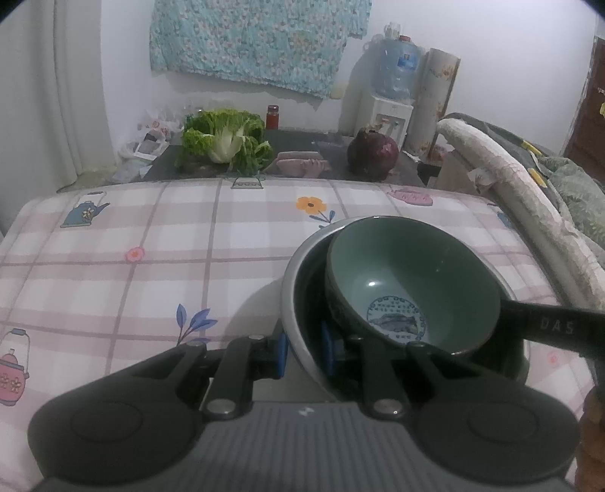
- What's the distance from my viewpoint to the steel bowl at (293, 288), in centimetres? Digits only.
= 15.6
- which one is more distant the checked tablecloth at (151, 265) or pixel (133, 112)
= pixel (133, 112)
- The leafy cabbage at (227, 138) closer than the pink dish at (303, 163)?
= yes
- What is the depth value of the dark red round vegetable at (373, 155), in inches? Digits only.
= 18.6
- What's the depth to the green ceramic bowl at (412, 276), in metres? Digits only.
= 0.212
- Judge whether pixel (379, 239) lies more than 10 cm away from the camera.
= yes
